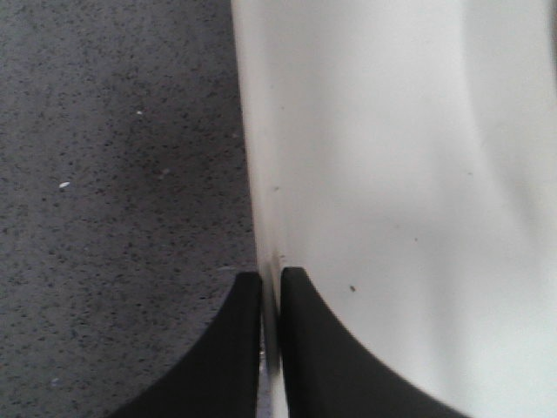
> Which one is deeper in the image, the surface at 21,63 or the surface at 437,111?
I think the surface at 21,63.
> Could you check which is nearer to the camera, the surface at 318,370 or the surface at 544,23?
The surface at 318,370 is the nearer one.
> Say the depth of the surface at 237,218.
The camera is 24.1 centimeters from the surface at 237,218.
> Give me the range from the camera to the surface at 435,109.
Approximately 16.7 centimeters.
